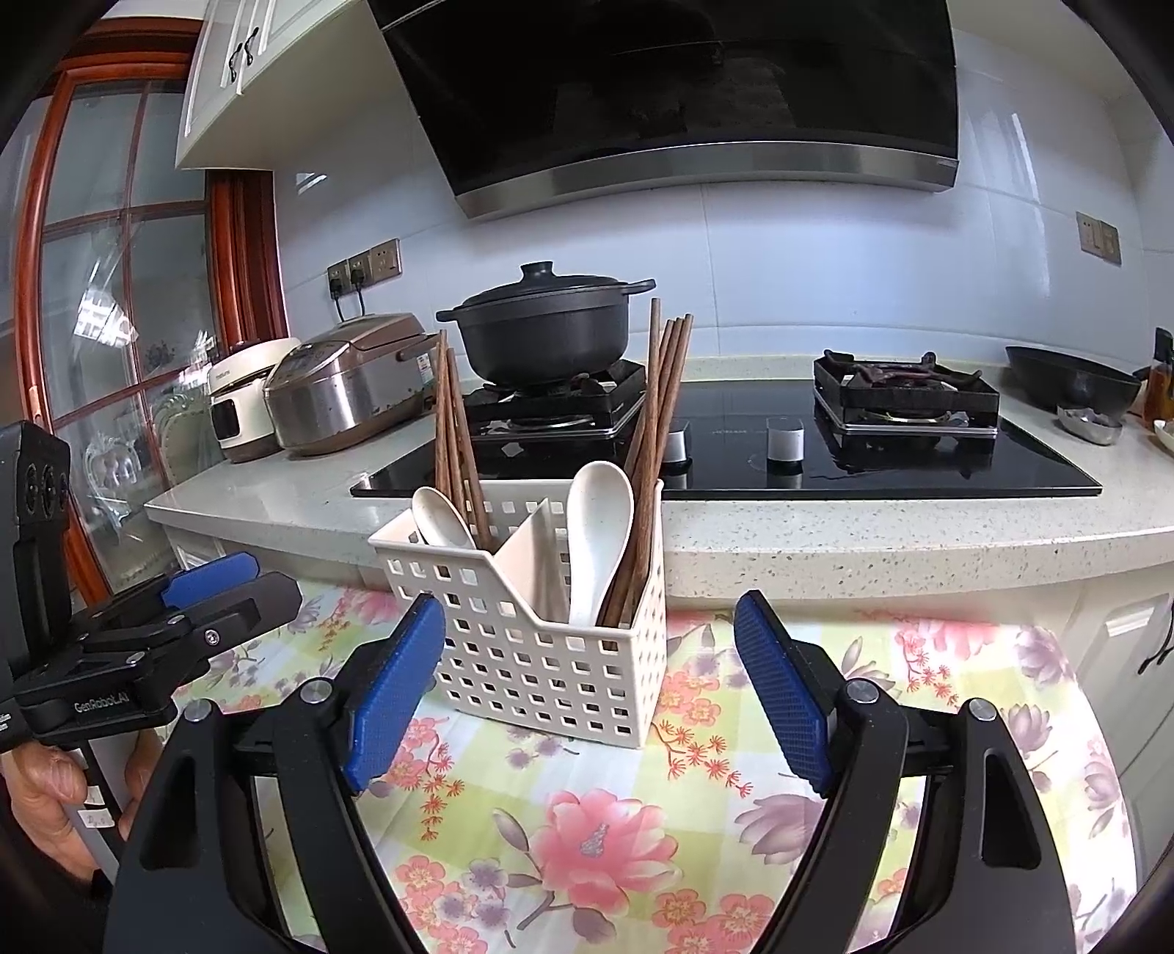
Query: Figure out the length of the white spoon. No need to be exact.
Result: Approx. 8cm.
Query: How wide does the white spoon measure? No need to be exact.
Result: Approx. 3cm.
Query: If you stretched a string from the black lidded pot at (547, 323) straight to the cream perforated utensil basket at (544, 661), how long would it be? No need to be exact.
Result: Approx. 38cm.
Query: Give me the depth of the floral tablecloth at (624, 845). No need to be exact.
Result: Approx. 18cm.
